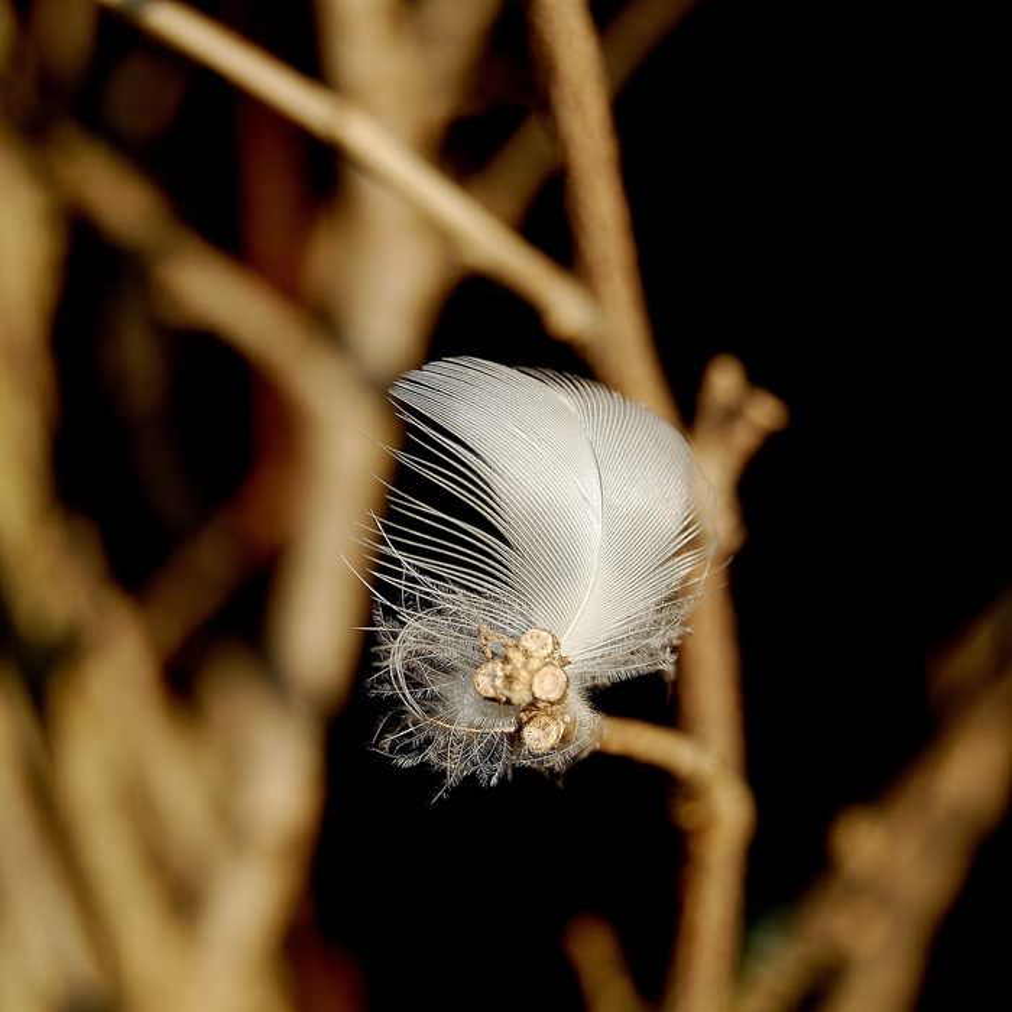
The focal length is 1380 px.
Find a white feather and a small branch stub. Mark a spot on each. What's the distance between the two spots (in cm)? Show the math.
White feather: at (526, 558), depth ≈ 12.0 cm
Small branch stub: at (528, 684), depth ≈ 11.2 cm
Gap across the image ≈ 1.0 cm
Depth gap = 12.0 - 11.2 = 0.8 cm
Total distance = √(gap across the image² + depth gap²) = √(1.0² + 0.8²) = 1.3 cm
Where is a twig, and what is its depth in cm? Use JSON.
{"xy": [716, 703], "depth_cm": 14.7}
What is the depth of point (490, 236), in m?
0.136
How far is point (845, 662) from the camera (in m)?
0.185
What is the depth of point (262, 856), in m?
0.183
